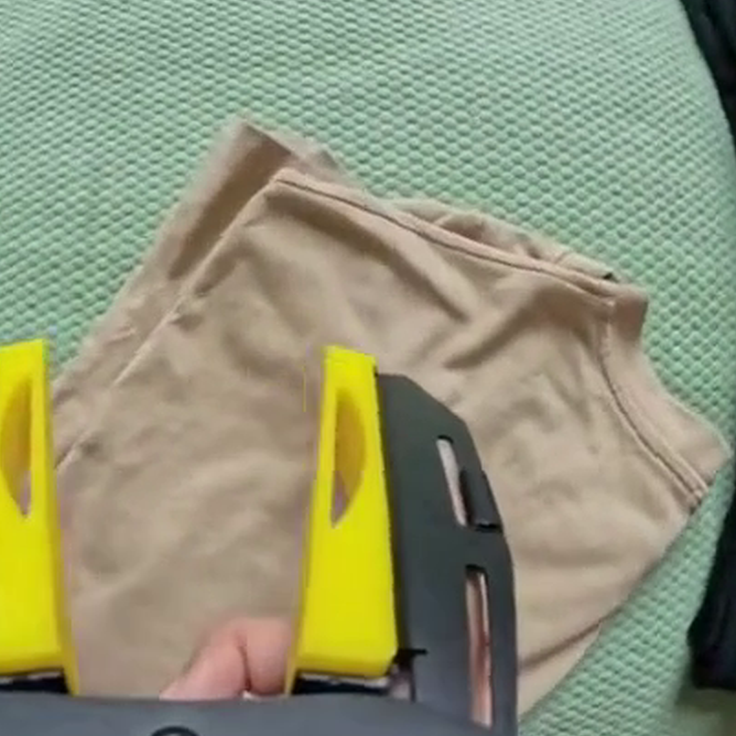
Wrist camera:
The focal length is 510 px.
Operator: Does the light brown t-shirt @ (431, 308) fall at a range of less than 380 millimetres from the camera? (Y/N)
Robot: Y
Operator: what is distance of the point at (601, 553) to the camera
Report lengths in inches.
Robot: ~10.8 inches
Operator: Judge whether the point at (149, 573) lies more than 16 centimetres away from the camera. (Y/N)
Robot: Y
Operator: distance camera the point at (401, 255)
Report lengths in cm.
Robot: ~27.3 centimetres
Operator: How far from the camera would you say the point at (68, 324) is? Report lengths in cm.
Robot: ~26.5 centimetres
